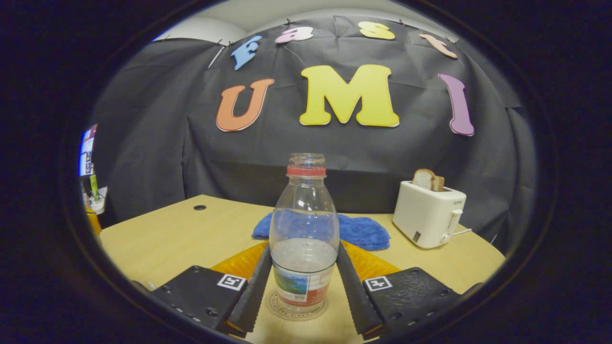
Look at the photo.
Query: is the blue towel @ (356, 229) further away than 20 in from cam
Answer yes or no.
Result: No.
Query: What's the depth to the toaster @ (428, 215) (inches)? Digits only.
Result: 10.5
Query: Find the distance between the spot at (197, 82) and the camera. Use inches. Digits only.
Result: 28.7
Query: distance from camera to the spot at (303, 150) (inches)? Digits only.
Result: 21.6
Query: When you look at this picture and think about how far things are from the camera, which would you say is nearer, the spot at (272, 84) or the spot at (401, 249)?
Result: spot at (401, 249)
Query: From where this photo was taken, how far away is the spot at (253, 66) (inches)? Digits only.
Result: 24.4
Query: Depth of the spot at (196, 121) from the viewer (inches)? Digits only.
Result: 28.8
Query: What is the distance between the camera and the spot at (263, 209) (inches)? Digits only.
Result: 22.4
